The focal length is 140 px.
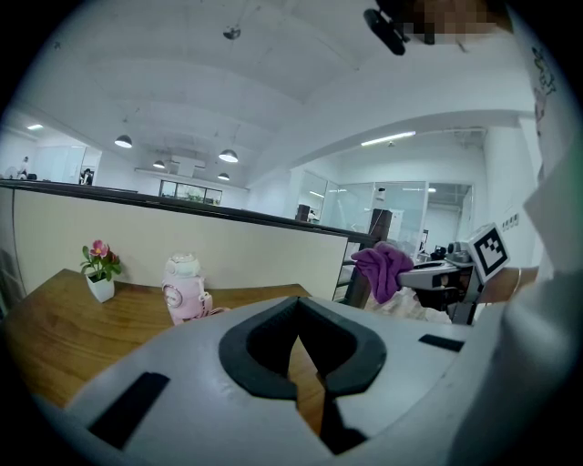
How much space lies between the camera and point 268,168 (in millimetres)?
3731

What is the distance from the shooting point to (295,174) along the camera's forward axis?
3.292 m

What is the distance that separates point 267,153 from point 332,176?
6.916 feet

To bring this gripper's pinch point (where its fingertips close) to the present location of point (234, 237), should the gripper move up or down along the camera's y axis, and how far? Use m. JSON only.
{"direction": "up", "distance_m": 0.031}

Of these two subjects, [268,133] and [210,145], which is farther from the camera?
[210,145]

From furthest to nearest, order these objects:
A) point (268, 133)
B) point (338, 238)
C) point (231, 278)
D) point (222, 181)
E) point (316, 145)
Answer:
1. point (222, 181)
2. point (268, 133)
3. point (316, 145)
4. point (338, 238)
5. point (231, 278)

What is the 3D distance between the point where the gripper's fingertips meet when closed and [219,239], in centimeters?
40.0

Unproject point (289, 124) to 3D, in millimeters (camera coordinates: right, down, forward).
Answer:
(-126, -2592, 2851)

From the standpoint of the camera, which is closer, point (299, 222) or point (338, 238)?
point (299, 222)

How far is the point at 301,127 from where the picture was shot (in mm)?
2434

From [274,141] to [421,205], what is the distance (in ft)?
13.105

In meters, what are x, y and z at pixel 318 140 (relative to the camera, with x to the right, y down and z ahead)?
(0.394, -1.482, 2.007)

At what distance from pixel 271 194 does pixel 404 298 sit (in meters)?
4.219

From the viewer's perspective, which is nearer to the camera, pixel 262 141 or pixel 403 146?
pixel 403 146

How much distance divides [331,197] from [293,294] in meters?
3.896

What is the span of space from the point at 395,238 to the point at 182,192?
6.955m

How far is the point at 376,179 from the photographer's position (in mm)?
3065

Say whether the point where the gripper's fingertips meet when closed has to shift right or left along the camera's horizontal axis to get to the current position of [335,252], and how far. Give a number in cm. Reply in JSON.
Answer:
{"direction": "right", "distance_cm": 21.5}

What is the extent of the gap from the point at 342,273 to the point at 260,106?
11.880ft

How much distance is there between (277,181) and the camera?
3.793m

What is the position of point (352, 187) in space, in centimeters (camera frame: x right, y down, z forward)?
(167.6, -124.7, 366.2)

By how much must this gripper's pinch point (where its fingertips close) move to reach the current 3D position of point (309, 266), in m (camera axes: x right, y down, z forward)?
(0.063, 0.117, 0.528)

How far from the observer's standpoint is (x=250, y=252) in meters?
0.482

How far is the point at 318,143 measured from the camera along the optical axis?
201.4cm

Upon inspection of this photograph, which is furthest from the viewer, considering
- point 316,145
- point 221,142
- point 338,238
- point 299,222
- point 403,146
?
point 221,142

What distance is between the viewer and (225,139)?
11.711 feet

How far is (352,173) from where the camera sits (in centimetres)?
361.4
